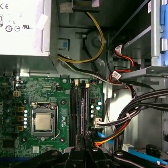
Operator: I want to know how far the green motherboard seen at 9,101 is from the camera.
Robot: Approx. 25.9 cm.
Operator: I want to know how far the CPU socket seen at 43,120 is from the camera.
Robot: Approx. 26.4 cm.
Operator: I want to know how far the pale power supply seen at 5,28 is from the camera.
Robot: Approx. 13.3 cm.
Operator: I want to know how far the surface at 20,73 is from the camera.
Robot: Approx. 27.1 cm.
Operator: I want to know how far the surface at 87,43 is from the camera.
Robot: Approx. 29.9 cm.
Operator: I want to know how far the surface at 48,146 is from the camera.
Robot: Approx. 26.8 cm.
